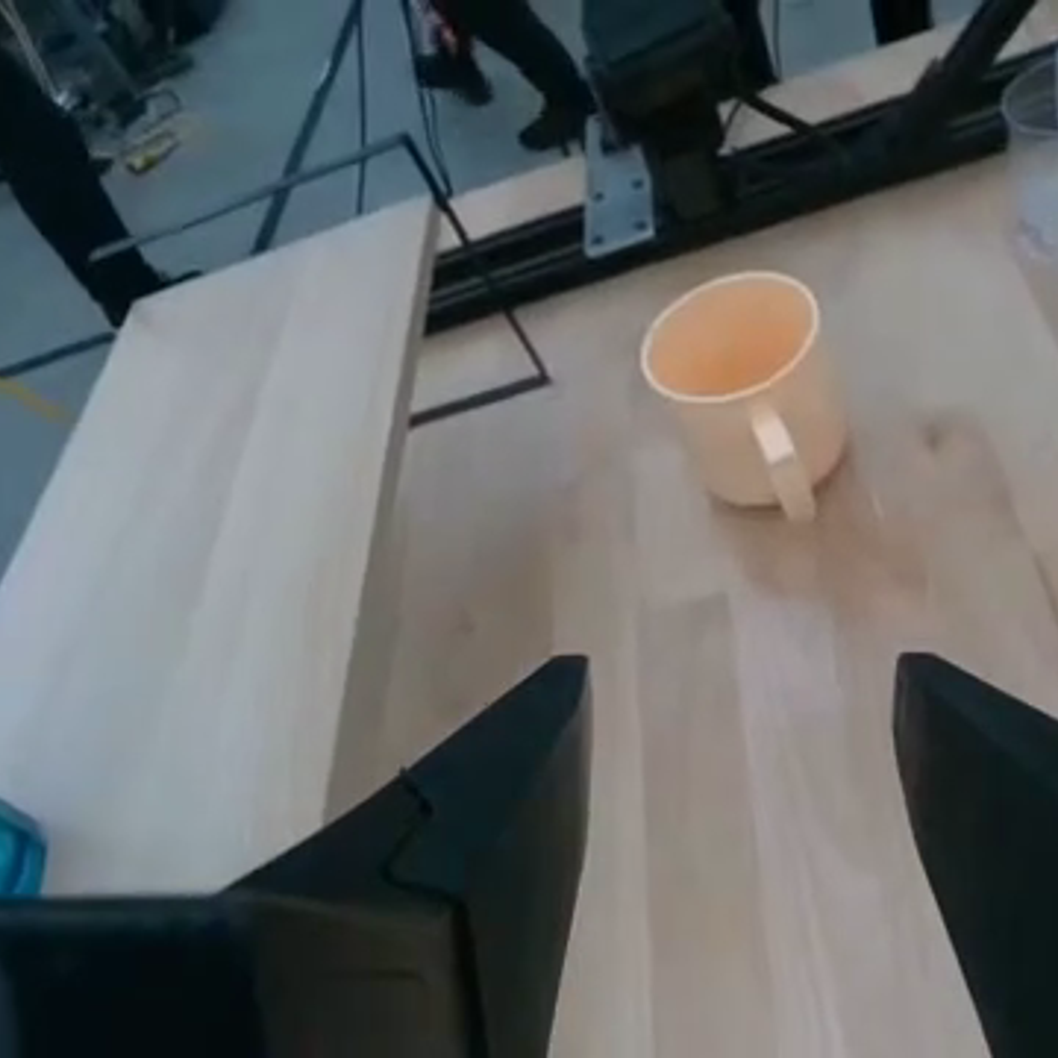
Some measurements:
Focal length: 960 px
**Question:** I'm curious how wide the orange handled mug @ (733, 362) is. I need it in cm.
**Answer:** 7 centimetres.

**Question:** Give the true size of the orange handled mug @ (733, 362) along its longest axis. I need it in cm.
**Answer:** 11 centimetres.

